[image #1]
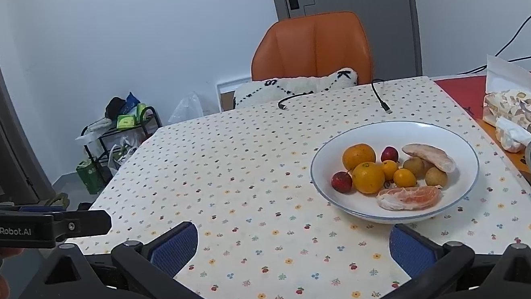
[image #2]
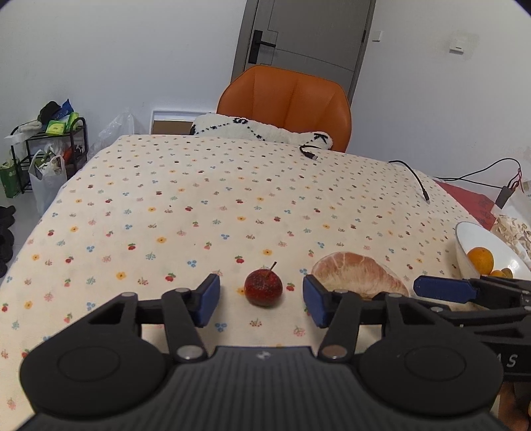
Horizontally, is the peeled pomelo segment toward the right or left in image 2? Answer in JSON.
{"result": "right"}
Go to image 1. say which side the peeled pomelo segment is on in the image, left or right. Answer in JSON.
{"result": "right"}
